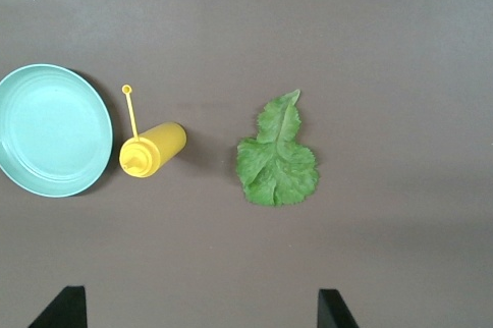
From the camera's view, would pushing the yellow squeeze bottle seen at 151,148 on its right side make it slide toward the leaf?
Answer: no
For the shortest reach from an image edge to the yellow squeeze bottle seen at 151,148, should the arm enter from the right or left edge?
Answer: left
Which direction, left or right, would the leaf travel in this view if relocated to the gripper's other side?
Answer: left
